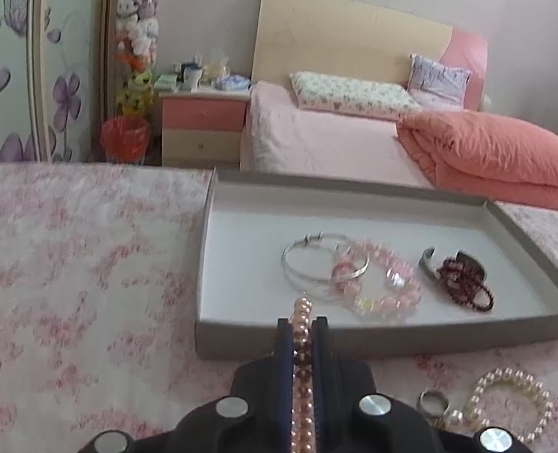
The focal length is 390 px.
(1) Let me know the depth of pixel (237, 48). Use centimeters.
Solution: approx. 211.4 cm
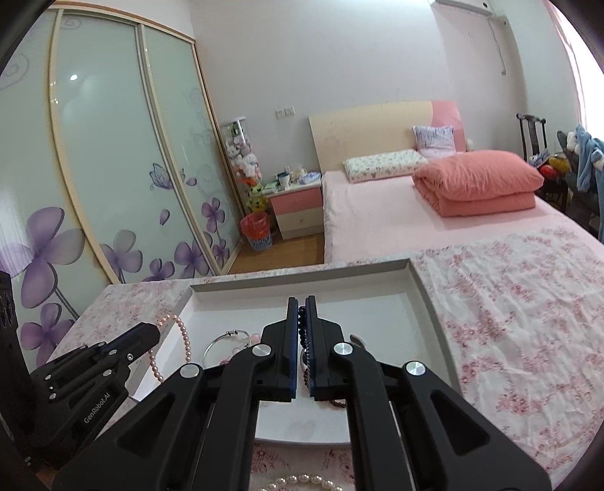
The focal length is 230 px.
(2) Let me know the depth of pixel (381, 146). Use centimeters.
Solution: approx. 189.9 cm
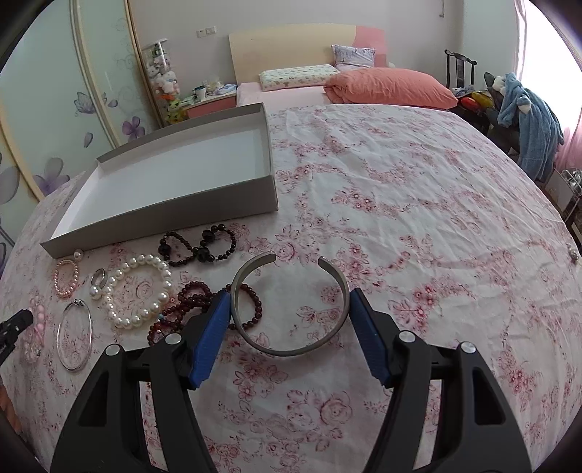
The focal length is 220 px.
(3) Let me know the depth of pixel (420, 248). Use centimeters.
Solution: approx. 14.6 cm
